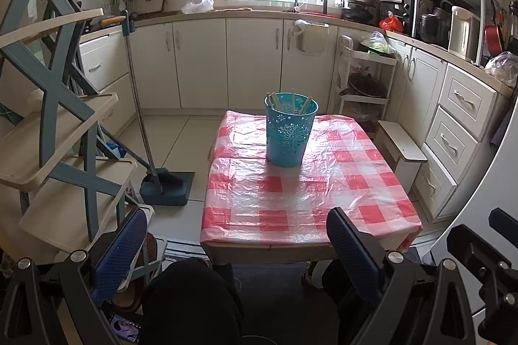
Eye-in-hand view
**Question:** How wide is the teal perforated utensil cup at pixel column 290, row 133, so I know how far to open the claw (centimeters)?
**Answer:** 10.9 centimeters

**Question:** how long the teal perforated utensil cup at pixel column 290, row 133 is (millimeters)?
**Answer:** 196 millimeters

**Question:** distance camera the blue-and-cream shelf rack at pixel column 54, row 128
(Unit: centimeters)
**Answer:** 21.4 centimeters

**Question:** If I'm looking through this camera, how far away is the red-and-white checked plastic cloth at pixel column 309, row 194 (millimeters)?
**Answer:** 482 millimeters

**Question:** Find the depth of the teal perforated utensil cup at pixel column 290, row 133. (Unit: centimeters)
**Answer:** 49.6 centimeters

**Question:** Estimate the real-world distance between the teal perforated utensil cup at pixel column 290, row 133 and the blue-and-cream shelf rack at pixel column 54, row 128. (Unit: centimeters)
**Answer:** 45.2 centimeters

